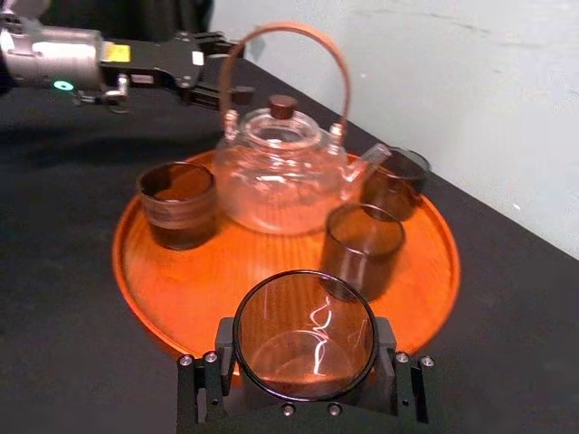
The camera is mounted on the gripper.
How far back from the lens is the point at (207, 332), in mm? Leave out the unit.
273

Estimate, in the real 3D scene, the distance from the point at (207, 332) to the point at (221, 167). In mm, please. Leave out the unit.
159

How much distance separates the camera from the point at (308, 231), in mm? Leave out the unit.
358

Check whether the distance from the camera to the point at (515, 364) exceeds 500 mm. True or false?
False

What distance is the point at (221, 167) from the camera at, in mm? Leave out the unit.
351

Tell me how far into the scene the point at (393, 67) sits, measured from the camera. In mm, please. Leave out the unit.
518

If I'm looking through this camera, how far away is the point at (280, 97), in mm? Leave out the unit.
338

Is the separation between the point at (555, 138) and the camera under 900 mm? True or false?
True

